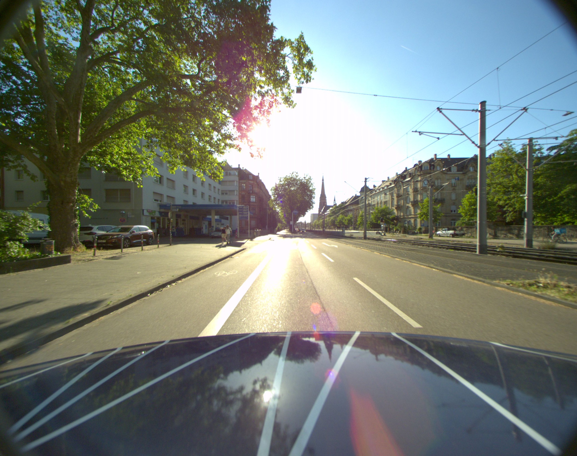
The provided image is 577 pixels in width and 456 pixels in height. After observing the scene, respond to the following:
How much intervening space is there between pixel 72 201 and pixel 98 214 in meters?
21.6

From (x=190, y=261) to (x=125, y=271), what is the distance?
2723 millimetres

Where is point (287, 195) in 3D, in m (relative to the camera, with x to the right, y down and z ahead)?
(-0.81, -12.15, 70.02)

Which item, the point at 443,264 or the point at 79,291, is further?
the point at 443,264

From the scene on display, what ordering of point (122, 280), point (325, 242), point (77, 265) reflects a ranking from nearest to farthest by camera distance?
point (122, 280), point (77, 265), point (325, 242)

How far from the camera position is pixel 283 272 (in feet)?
25.4

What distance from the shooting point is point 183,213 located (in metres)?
36.7

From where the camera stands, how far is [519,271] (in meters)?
6.49

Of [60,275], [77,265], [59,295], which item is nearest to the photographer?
[59,295]

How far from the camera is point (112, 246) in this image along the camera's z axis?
13322 millimetres

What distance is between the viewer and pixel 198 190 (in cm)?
4240

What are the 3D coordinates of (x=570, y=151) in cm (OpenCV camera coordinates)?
(3113, -875, 2245)

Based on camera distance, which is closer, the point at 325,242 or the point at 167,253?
the point at 167,253

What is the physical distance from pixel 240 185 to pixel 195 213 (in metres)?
20.7

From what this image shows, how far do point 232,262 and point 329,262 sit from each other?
4.93 m

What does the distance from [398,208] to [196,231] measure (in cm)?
6135

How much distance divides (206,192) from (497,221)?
5334cm

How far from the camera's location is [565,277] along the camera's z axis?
18.8 ft

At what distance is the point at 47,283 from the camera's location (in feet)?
19.0

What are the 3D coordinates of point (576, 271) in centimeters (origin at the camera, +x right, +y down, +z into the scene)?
(912, 131, 644)

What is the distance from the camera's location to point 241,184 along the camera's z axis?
58.9 m

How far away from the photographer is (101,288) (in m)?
5.41

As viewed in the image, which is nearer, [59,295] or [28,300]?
[28,300]
